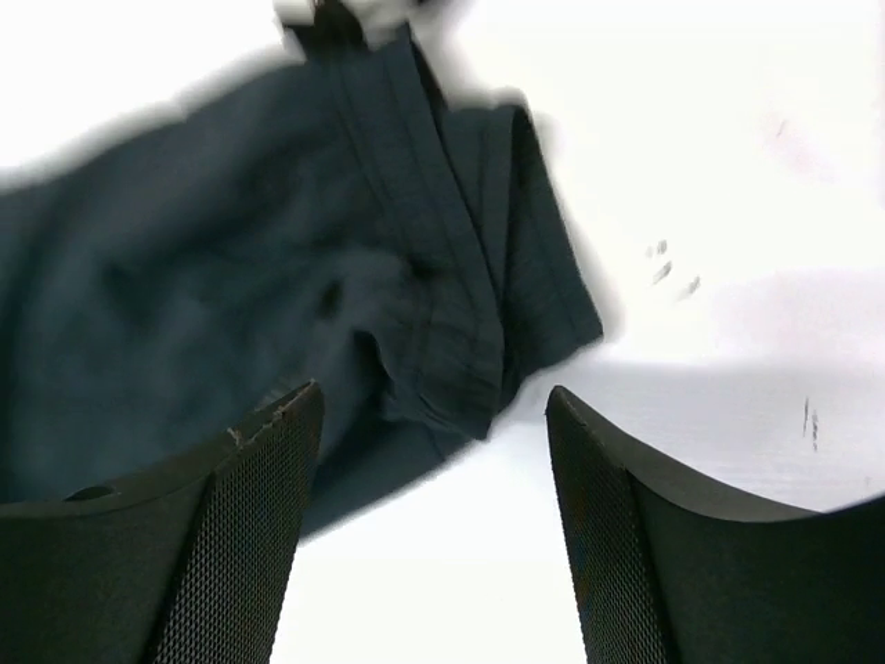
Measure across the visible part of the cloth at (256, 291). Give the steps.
Real size ≈ 20.1 cm
Edge pixels: (178, 123), (357, 507)
Apparent size = √((357 - 178)² + (507 - 123)²) = 424 px
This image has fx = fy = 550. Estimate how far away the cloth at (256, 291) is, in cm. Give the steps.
Distance = focal length · real size / apparent size = 550 · 20.1 / 424 = 26.1 cm
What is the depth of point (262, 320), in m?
0.258
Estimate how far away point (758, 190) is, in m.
0.233
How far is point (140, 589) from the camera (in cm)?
6.5
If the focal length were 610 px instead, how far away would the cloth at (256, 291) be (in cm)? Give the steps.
Distance = focal length · real size / apparent size = 610 · 20.1 / 424 = 28.9 cm
